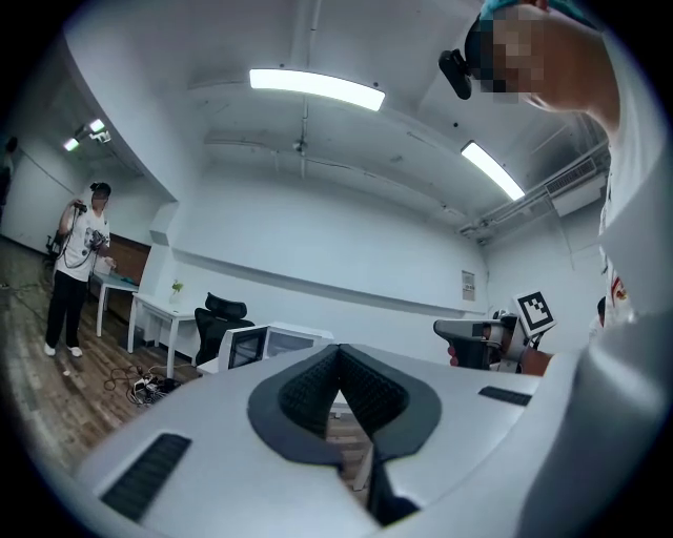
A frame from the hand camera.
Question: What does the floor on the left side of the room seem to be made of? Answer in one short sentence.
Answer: The floor seems to be made of wood or wood-look planks.

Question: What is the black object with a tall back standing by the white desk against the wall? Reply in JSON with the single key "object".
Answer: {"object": "office chair"}

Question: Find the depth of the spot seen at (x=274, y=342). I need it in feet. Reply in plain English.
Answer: Measured from the camera, the spot seen at (x=274, y=342) is 3.0 ft away.

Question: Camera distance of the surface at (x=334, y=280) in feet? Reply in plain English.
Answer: The depth at the surface at (x=334, y=280) is 6.6 ft.

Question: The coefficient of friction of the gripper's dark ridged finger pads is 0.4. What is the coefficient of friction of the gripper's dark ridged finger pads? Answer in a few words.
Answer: 0.4

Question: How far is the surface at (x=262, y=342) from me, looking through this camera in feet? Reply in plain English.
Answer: Measured from the camera, the surface at (x=262, y=342) is 2.8 ft away.

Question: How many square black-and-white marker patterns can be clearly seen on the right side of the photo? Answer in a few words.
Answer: One marker

